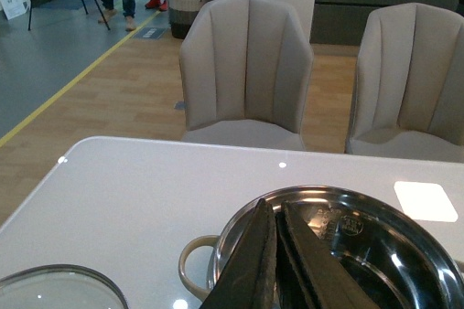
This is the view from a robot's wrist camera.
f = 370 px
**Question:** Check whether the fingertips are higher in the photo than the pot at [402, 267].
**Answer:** yes

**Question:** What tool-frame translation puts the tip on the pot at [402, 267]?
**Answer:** 175 millimetres to the right, 265 millimetres down and 203 millimetres forward

